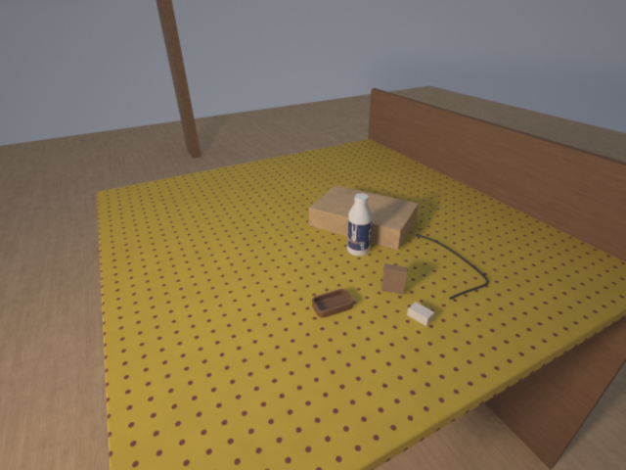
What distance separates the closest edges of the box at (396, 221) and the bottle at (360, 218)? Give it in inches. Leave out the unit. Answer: 0.5
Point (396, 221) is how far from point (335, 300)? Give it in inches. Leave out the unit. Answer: 11.0
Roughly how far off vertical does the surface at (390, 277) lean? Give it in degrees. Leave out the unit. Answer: 0
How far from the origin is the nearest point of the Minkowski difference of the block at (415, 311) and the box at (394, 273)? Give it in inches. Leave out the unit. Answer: 1.7
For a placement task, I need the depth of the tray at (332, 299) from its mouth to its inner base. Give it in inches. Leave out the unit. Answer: 0.4
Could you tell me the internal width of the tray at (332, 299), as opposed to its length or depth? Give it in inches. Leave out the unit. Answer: 1.6
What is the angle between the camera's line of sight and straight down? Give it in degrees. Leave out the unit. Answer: 57
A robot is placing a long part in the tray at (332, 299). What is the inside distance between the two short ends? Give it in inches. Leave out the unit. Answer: 2.7
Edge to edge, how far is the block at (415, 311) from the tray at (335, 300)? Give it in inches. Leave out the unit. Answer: 4.2
